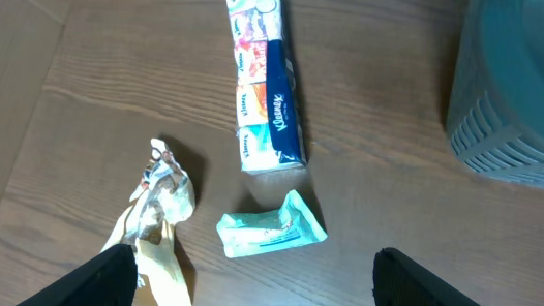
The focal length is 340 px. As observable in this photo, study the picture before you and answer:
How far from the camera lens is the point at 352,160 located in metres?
0.429

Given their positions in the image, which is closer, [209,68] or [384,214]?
[384,214]

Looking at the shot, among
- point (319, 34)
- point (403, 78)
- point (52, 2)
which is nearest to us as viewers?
point (403, 78)

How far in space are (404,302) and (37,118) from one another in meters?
0.659

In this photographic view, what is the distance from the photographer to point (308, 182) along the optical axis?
0.436 meters

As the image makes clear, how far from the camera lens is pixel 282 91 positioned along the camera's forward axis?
40.3 centimetres

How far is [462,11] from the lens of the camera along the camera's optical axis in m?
0.434

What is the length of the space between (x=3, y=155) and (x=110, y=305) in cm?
60.9

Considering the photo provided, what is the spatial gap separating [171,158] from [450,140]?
13.79 inches

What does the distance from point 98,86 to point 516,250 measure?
2.025ft

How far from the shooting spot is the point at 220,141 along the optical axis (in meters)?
0.475

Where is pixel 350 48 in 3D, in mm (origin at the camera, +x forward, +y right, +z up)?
(458, 105, 143)

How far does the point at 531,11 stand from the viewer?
1.267ft

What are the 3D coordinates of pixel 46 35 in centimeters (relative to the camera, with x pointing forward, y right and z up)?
(55.9, -39.6, 20.6)

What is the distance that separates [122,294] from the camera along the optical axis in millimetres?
87

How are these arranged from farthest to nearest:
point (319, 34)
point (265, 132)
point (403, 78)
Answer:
point (319, 34) > point (403, 78) > point (265, 132)

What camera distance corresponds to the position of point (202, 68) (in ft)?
1.654

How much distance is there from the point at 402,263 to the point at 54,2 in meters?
0.699

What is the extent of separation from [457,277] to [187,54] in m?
0.464

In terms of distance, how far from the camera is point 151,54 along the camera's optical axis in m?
0.532

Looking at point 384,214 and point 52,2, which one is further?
point 52,2

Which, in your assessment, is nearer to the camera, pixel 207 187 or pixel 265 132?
pixel 265 132

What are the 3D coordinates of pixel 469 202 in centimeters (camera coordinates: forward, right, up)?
(39.2, 22.3, -5.6)
